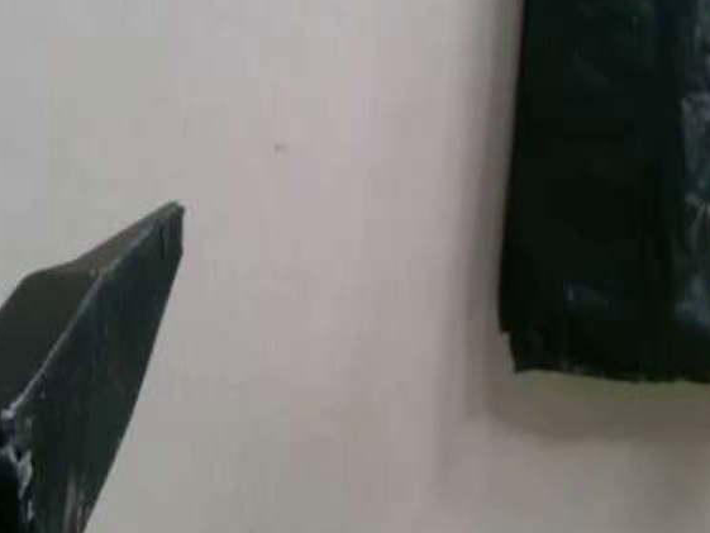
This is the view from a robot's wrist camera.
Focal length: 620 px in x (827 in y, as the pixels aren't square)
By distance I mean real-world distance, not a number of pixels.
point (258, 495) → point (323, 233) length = 15.0 cm
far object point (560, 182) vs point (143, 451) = point (143, 451)
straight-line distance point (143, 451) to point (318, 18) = 25.2 cm
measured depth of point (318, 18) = 38.1 cm
